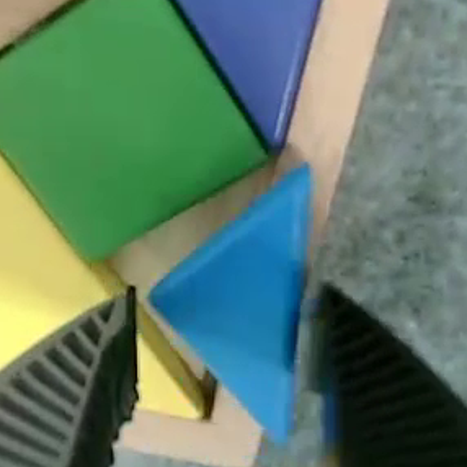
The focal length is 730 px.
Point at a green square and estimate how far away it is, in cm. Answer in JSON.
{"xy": [108, 105], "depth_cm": 11.4}
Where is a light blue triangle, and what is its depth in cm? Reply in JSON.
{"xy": [242, 293], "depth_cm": 11.7}
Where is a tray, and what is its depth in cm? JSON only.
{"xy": [378, 15], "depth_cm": 10.9}
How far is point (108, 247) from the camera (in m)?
0.123
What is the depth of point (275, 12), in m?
0.108
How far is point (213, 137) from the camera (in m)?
0.115
